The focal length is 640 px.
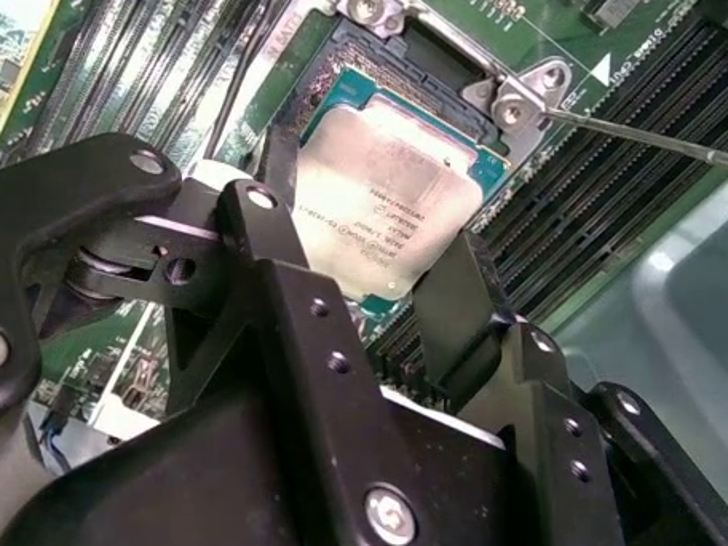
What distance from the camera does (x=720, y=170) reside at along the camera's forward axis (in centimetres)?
18.4

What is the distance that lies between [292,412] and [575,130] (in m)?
0.135

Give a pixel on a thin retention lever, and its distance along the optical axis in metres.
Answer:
(706,157), 0.122 metres

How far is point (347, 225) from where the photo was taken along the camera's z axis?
149 mm

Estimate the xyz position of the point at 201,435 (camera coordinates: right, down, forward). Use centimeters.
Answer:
(-1.7, 1.7, 6.7)

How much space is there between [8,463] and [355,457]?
0.035 m

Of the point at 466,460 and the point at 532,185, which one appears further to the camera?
the point at 532,185

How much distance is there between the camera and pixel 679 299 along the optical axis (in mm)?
187

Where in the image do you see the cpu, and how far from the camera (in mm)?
(395, 187), 145 mm

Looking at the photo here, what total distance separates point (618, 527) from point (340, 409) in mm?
39

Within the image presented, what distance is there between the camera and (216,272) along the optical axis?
106mm

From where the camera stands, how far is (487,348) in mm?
126

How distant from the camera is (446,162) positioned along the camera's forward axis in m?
0.144

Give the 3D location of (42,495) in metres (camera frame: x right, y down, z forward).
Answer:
(-0.030, 0.021, 0.057)

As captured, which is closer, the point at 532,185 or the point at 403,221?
the point at 403,221

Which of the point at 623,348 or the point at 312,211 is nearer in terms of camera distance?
the point at 312,211

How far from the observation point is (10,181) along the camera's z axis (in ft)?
0.269

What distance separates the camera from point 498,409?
0.107 metres

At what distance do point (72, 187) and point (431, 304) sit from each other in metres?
0.089
